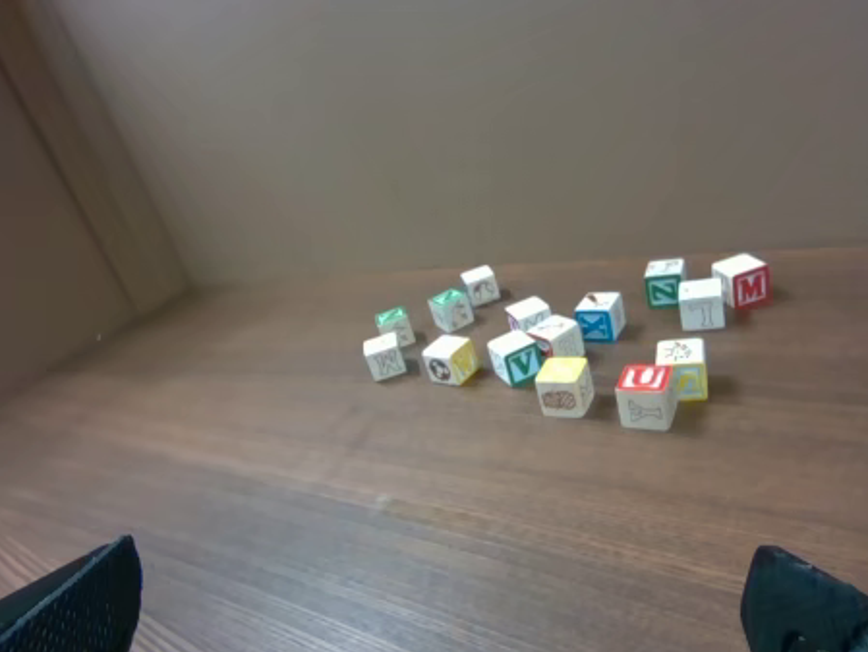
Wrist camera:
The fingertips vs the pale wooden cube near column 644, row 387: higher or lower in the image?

lower

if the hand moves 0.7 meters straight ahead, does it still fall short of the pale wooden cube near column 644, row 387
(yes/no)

no

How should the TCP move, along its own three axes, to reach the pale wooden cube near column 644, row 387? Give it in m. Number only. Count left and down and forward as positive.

(-0.122, 0.111, 0.268)

